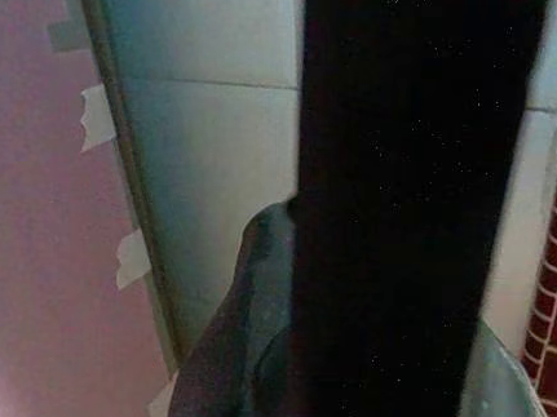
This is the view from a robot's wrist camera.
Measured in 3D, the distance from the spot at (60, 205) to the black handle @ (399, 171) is 31.5 centimeters.
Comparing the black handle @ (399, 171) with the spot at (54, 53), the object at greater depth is the spot at (54, 53).
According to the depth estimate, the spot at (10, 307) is 30.8 centimeters from the camera.
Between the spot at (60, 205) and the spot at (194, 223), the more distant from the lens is the spot at (194, 223).
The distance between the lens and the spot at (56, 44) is 32.1 centimeters.
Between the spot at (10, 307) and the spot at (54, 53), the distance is 15.1 centimeters.
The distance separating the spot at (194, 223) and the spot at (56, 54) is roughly 24.3 centimeters.
